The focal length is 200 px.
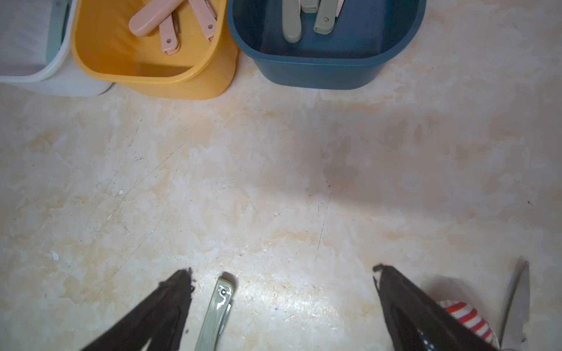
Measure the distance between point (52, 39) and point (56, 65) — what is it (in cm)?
11.8

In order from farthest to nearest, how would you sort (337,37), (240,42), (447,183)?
(337,37) > (447,183) > (240,42)

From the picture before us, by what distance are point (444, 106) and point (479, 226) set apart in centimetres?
11.8

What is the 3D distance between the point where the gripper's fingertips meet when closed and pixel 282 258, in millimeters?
125

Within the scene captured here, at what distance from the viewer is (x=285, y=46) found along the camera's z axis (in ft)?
0.78

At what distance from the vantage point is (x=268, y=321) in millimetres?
210

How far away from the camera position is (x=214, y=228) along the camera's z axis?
9.02 inches

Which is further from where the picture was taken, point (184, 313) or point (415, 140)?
point (415, 140)

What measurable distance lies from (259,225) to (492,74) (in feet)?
0.94

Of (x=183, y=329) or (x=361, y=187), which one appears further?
(x=361, y=187)

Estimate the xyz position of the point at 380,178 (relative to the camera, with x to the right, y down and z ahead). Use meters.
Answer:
(0.106, 0.005, 0.209)

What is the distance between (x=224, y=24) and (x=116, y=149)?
0.676 feet

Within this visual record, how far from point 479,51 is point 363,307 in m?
0.28

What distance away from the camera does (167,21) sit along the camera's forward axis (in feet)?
0.84

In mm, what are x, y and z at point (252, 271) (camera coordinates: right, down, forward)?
(-32, 101, 218)

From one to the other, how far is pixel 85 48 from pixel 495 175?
17.37 inches

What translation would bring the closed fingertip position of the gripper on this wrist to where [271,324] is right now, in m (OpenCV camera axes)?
(-0.011, 0.099, 0.114)

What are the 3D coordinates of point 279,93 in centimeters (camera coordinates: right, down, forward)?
(-0.2, -8.9, 23.6)

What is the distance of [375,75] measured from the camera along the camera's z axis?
19.3 cm

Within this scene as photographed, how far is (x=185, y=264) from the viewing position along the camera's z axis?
229 mm

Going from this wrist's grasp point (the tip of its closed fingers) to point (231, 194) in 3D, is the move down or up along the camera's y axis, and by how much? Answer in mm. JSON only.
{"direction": "up", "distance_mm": 28}

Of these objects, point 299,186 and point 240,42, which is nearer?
point 240,42

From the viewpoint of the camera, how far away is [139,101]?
0.861 feet

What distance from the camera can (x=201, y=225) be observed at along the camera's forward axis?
0.23m

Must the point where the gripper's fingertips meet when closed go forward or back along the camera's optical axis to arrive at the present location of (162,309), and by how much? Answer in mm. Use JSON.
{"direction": "back", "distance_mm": 20}

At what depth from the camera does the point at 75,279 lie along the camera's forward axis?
0.25 meters

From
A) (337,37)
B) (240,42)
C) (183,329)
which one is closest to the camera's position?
(183,329)
